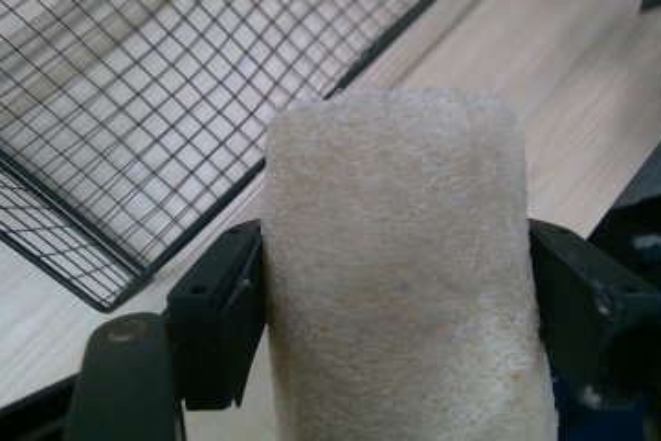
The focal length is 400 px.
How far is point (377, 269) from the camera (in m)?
0.08
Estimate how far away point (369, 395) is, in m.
0.07
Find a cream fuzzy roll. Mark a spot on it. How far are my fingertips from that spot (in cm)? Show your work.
Where the fingertips would meet: pixel (392, 243), depth ≈ 11.2 cm
Cream fuzzy roll: pixel (408, 353), depth ≈ 7.5 cm
Ahead = object depth - fingertip depth = 7.5 - 11.2 = -3.7 cm
Right of the fingertips ≈ 0.0 cm
Down from the fingertips ≈ 1.9 cm
Straight-line distance = sqrt(ahead^2 + right^2 + down^2) = sqrt((-3.7)^2 + 0.0^2 + 1.9^2) = 4.2 cm
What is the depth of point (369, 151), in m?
0.08
